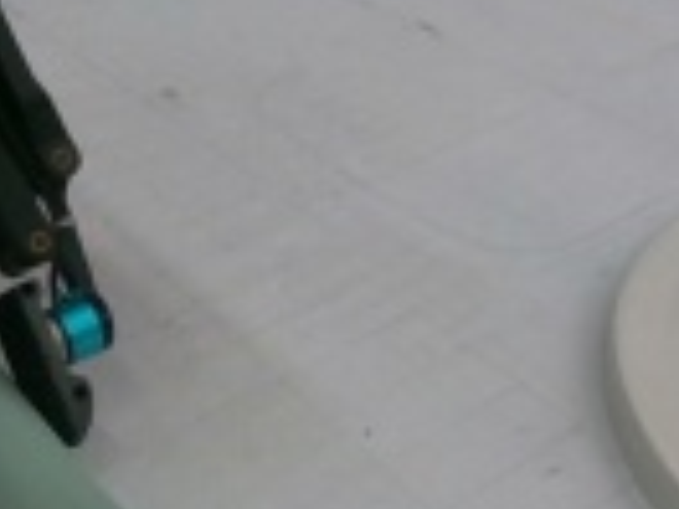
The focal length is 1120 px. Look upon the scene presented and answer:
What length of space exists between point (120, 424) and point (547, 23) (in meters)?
0.284

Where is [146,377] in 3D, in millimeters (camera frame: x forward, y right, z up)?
(290, -51, -32)

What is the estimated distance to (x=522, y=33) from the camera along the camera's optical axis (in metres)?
0.471

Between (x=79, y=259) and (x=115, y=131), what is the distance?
0.143 meters

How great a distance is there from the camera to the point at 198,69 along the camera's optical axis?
0.443m

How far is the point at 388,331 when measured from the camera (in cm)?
30.9

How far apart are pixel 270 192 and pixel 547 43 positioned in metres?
0.157

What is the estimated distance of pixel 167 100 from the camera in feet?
1.379

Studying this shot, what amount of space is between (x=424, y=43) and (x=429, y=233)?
0.140 metres

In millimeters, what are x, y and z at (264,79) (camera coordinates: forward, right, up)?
(434, -30, 68)

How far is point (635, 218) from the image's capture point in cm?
35.8

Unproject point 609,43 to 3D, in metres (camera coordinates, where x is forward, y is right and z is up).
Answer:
(0.465, 0.107, 0.085)

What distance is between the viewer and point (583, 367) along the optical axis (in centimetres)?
29.9

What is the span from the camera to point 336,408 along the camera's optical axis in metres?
0.283

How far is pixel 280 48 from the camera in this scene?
0.458 metres

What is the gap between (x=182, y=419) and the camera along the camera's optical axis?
279 millimetres

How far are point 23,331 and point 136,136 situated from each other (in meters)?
0.157
